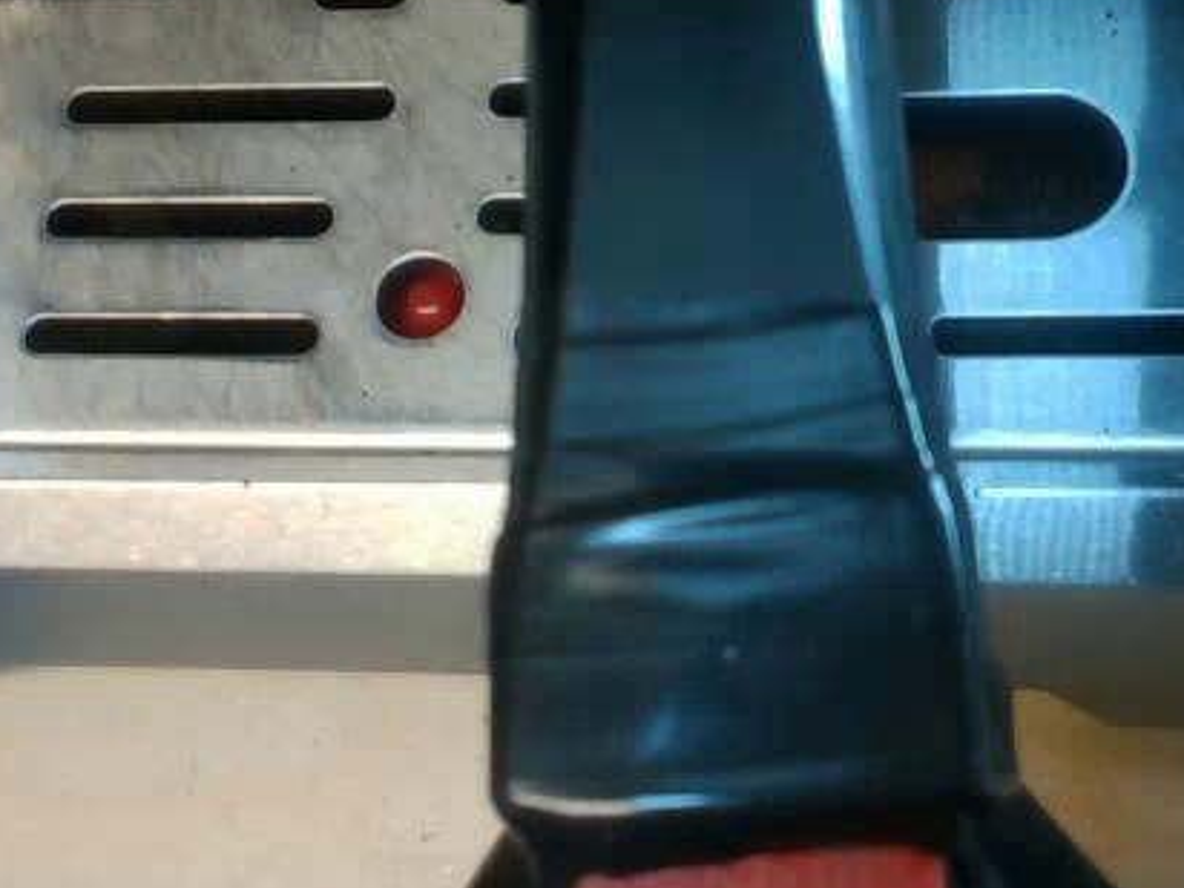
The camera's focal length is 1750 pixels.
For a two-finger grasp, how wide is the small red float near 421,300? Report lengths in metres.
0.011

